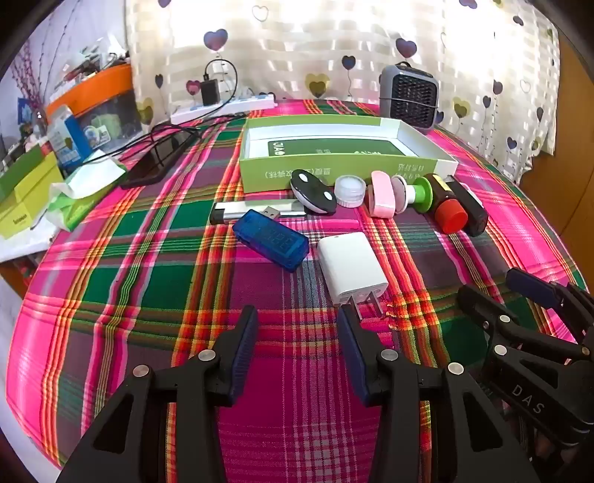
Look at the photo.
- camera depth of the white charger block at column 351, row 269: 5 inches.
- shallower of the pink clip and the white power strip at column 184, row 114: The pink clip.
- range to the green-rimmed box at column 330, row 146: 11 inches.
